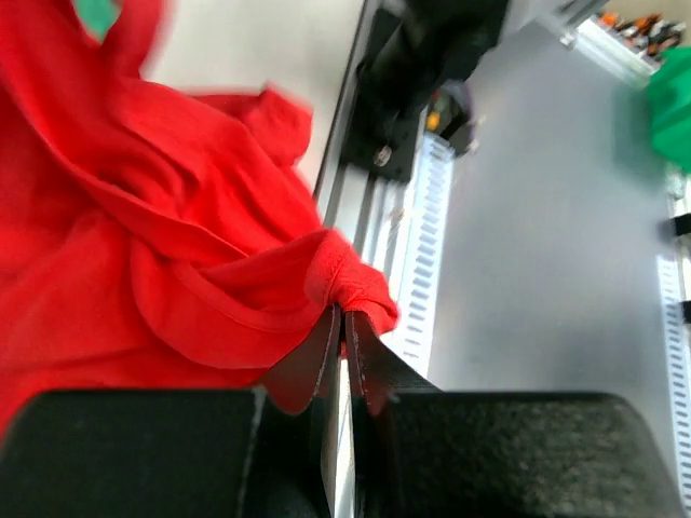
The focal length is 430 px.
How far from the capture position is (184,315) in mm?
244

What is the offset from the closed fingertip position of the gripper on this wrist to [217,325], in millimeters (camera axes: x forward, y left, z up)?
(89, 72, -17)

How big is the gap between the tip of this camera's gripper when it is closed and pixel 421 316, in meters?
0.230

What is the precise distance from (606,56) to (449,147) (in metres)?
0.400

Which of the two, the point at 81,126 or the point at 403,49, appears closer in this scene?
the point at 81,126

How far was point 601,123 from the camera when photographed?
58.3cm

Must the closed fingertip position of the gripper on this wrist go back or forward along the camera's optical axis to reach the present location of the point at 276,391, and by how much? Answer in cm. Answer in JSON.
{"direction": "back", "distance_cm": 7.3}

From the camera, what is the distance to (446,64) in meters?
0.326

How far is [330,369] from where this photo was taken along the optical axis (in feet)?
0.326

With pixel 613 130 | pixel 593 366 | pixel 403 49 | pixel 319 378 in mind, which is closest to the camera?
pixel 319 378

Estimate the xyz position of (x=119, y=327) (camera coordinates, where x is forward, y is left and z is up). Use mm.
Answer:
(244, 133, -36)

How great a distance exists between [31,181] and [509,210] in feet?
1.360

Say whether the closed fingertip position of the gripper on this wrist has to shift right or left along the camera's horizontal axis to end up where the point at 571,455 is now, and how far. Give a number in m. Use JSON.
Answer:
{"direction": "right", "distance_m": 0.018}

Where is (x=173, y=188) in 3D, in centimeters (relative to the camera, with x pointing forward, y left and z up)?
(26.3, 10.9, 4.8)

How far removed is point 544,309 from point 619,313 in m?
0.125

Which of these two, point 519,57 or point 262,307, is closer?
point 262,307

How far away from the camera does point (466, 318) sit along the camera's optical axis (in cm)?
39.0

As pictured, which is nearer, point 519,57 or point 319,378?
point 319,378

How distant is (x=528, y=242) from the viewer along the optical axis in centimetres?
45.4

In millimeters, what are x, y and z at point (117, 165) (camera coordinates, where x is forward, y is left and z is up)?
(258, 142, 62)

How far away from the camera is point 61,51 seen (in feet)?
0.832

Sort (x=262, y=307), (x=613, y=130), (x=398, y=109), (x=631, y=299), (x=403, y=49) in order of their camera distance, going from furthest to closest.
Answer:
(x=613, y=130)
(x=631, y=299)
(x=398, y=109)
(x=403, y=49)
(x=262, y=307)

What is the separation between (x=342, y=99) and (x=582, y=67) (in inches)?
16.50

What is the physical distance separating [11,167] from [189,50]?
16.8cm

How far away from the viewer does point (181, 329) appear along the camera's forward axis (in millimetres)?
243

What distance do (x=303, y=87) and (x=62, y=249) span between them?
241mm

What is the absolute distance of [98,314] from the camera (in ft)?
0.788
